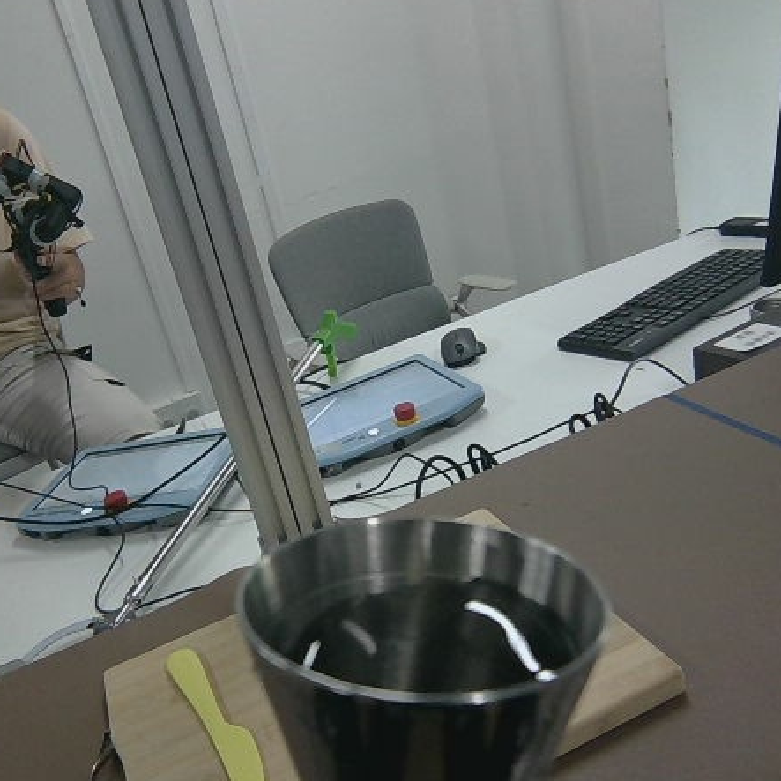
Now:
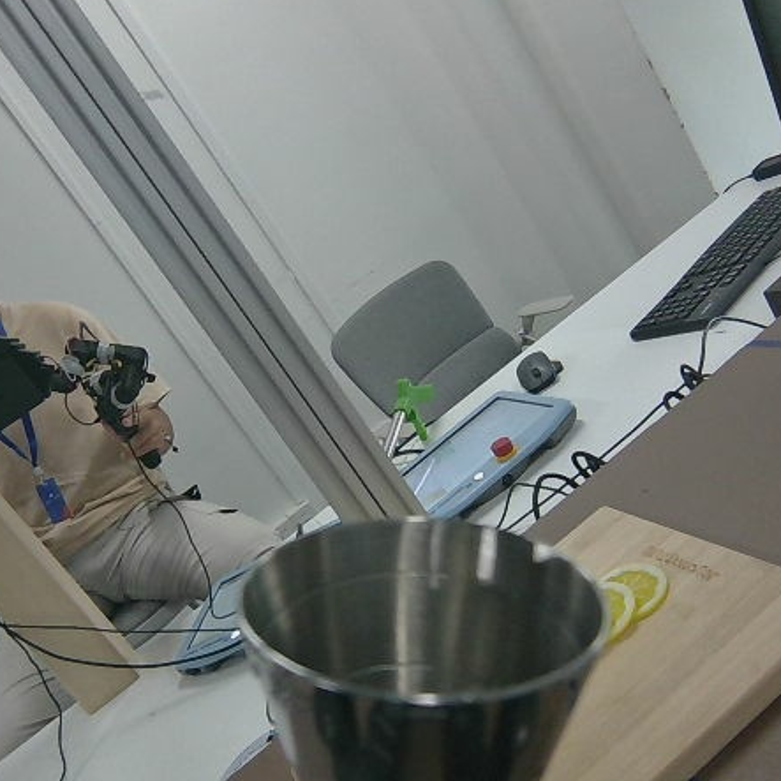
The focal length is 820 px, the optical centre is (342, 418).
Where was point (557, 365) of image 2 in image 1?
[481, 347]
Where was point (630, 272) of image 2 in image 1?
[577, 281]
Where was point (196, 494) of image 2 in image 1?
[88, 355]
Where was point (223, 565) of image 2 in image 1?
[93, 435]
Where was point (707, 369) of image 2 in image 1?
[619, 405]
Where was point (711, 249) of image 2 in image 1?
[658, 286]
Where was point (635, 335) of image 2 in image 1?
[562, 344]
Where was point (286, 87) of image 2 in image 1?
out of view
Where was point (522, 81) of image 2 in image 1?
[541, 53]
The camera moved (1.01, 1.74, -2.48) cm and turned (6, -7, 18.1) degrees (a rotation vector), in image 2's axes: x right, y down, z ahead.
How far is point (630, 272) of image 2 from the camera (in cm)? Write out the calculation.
In image 1: (577, 281)
Lens distortion: small
With the camera's turn undone = (577, 281) rotated by (-6, 7, -18.1) degrees = (640, 280)
Shift in x = 640 - 630 = 10 px
Pixels from centre = 640 - 342 = 298 px
Depth = (focal length · move right - pixels from centre · move ahead) / shift = (820 · 1.01 - 298 · (-2.48)) / 10 = (828.2 - (-739.04)) / 10 = 1567.24 / 10 = 156.7 cm
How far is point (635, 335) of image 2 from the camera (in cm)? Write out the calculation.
In image 1: (562, 344)
Lens distortion: small
With the camera's turn undone = (562, 344) rotated by (-6, 7, -18.1) degrees = (648, 345)
Shift in x = 648 - 635 = 13 px
Pixels from centre = 648 - 342 = 306 px
Depth = (focal length · move right - pixels from centre · move ahead) / shift = (820 · 1.01 - 306 · (-2.48)) / 13 = (828.2 - (-758.88)) / 13 = 1587.08 / 13 = 122.1 cm
